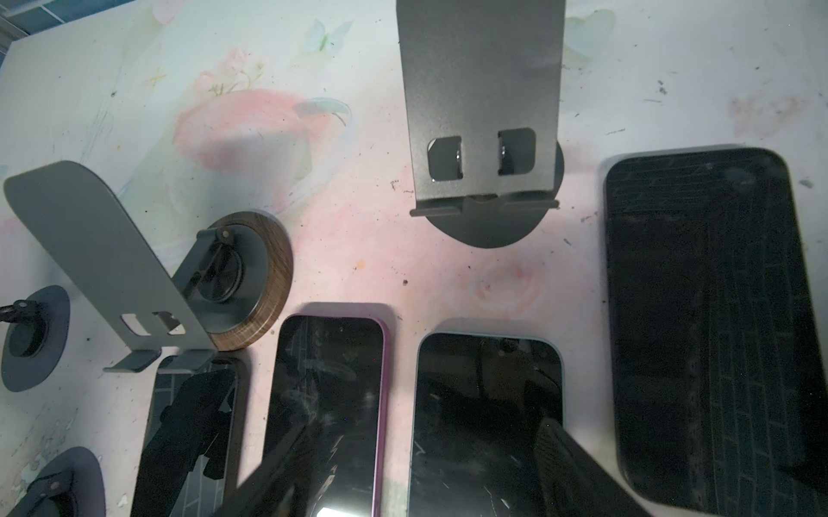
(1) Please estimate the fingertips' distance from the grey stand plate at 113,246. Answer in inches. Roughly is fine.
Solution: Looks like 6 inches.
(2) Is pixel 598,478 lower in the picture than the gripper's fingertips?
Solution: Yes.
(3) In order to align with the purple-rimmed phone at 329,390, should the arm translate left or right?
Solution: Left for the purple-rimmed phone at 329,390.
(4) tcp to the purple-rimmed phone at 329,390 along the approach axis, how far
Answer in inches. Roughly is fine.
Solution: Close to 2 inches.
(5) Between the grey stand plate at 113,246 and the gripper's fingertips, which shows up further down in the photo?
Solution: The gripper's fingertips are further down in the photo.
